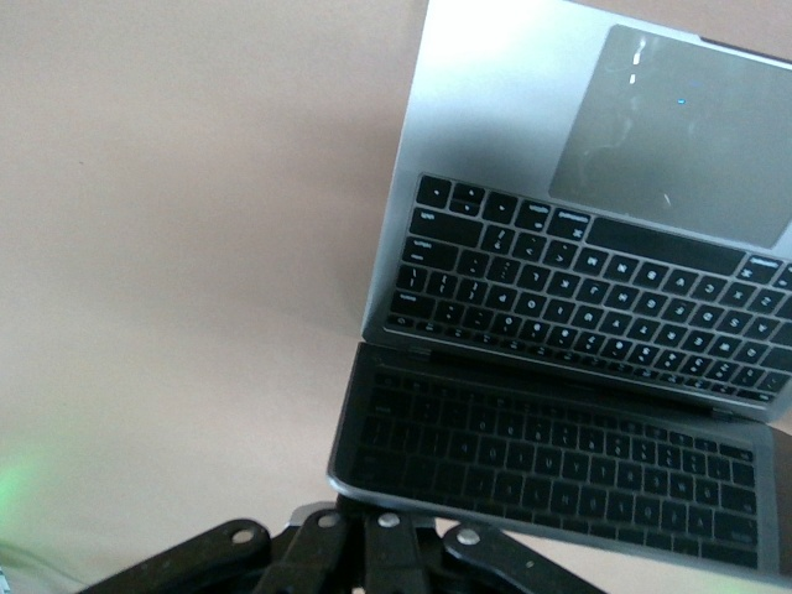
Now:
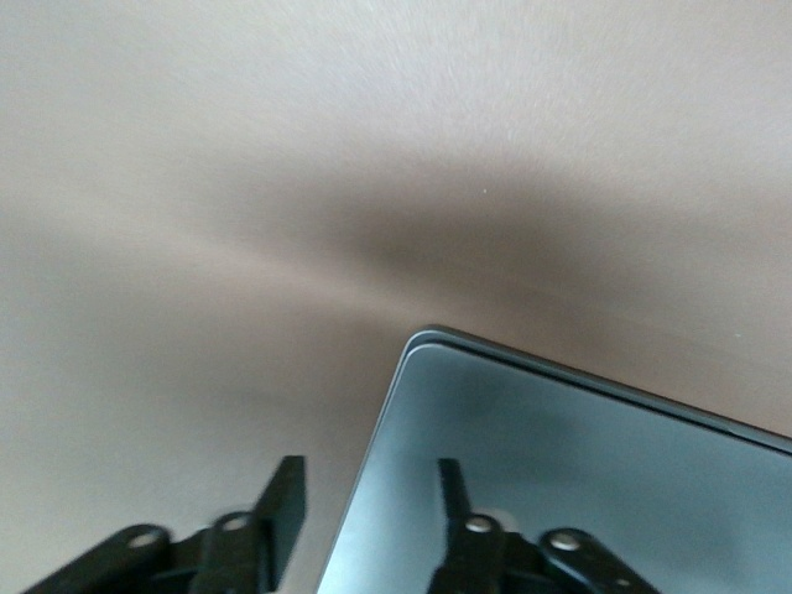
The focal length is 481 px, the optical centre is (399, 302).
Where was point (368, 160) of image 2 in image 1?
out of view
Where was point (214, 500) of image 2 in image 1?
[291, 178]
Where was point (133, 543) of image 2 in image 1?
on the gripper
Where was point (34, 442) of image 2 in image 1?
[148, 142]
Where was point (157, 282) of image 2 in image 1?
out of view
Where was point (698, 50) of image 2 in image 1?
out of view
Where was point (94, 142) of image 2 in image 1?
out of view
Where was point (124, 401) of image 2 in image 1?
[214, 89]
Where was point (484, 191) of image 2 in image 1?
out of view
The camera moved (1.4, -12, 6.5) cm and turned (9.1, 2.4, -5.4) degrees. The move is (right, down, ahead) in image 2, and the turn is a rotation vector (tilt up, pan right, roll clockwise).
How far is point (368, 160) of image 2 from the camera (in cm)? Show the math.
Same point in image 1: out of view, so can't triangulate
Depth by eye ≈ 15.4 cm
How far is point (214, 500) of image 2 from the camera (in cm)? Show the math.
Same point in image 1: (291, 178)
Lens distortion: small
Without the rotation = (291, 178) rotated by (-9.1, -2.4, 5.4) degrees = (282, 246)
Disparity in y = 246 − 500 = -254 px
Pixels from centre = 246 − 302 = -56 px
Depth = (focal length × move down − pixels from centre × move ahead) / disparity = (481 × (-12) − (-56) × 6.5) / (-254) = (-5772 − (-364)) / (-254) = -5408 / (-254) = 21.3 cm
